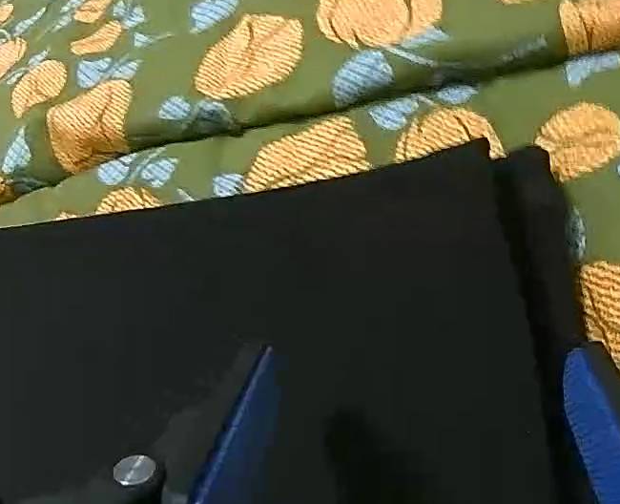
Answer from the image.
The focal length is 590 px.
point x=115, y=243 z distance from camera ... 17.6 cm
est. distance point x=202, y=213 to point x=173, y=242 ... 1.2 cm
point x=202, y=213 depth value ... 16.7 cm
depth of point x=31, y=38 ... 29.5 cm
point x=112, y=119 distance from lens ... 21.3 cm
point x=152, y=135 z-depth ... 20.9 cm
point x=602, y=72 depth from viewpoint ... 15.4 cm
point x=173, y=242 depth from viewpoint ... 16.8 cm
